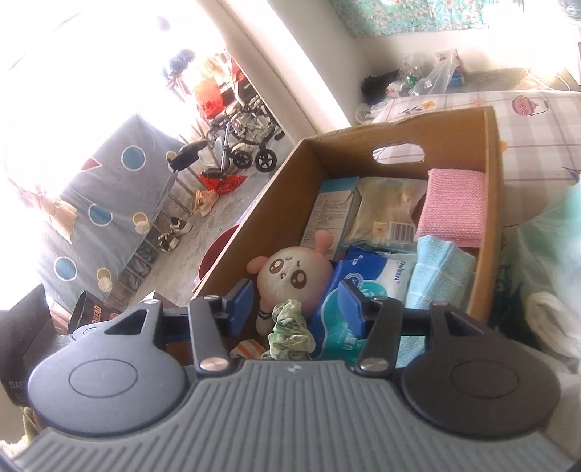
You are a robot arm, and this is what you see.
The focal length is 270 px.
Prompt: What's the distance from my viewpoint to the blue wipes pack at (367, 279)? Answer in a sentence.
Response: The distance between the camera and the blue wipes pack at (367, 279) comes out to 0.29 metres.

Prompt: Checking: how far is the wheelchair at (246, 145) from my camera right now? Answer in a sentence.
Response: From the viewpoint of this photo, the wheelchair at (246, 145) is 2.14 metres away.

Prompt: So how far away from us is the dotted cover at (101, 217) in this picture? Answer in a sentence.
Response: The z-distance from the camera to the dotted cover at (101, 217) is 2.03 metres.

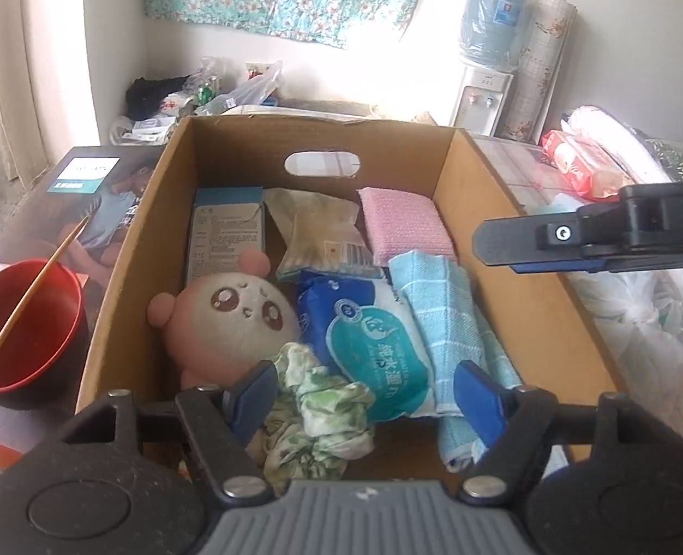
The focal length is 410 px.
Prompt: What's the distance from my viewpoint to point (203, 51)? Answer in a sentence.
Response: The distance between the camera and point (203, 51) comes out to 1.67 metres.

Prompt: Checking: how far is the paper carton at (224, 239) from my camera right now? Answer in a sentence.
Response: From the viewpoint of this photo, the paper carton at (224, 239) is 0.36 metres away.

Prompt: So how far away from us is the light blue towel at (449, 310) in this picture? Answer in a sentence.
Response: The z-distance from the camera to the light blue towel at (449, 310) is 0.31 metres.

